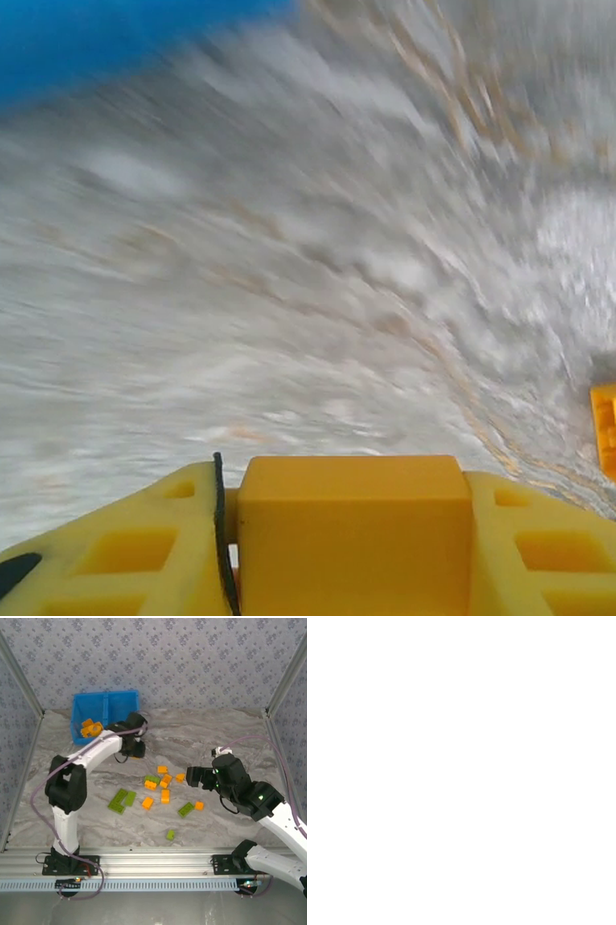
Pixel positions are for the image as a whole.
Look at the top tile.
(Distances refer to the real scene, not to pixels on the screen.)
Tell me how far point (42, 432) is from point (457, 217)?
6.18 inches

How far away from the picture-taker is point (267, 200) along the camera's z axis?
17.2 cm

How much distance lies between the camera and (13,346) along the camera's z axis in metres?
0.178

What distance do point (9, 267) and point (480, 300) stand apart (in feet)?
0.515

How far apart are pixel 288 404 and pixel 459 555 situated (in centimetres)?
11.8

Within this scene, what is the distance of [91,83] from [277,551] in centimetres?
15.8

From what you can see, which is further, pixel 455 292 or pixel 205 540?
pixel 455 292

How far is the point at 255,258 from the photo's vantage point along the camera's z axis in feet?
0.569

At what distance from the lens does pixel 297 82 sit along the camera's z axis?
16.9 cm

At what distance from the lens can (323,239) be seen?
0.172 meters

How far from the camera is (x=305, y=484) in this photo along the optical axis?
79mm

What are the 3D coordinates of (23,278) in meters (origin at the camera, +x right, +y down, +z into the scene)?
(-0.094, -0.010, 0.176)

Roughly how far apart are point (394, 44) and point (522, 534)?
15.4cm

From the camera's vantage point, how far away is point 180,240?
0.174 metres

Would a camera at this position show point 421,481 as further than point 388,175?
No

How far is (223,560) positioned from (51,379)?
0.139 meters

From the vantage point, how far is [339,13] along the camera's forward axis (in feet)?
0.549

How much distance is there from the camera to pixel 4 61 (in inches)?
5.43

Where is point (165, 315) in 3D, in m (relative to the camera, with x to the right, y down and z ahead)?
(-0.048, 0.002, 0.176)

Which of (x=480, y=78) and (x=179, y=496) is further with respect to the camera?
(x=480, y=78)

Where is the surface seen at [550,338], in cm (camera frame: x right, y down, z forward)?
(8.3, 1.1, 17.2)
